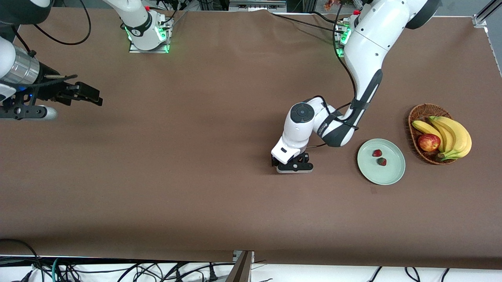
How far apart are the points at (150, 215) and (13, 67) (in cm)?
69.2
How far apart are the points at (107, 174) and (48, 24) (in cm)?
89.2
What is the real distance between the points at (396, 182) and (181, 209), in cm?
87.5
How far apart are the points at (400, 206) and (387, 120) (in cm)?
37.7
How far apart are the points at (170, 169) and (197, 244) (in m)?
0.320
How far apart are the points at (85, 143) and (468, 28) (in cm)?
193.1
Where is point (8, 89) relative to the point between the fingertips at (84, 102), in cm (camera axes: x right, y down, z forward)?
-1.3, 0.7, -20.3
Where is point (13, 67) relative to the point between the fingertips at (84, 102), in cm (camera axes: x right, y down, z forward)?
1.9, -2.9, -22.5
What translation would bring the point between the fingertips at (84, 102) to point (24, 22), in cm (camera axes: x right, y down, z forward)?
6.8, -9.6, -25.8
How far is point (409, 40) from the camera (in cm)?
128.3
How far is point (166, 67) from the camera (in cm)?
122.9
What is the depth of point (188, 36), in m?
1.285
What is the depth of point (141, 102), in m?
1.168
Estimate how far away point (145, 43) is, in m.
1.222
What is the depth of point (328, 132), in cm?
76.1
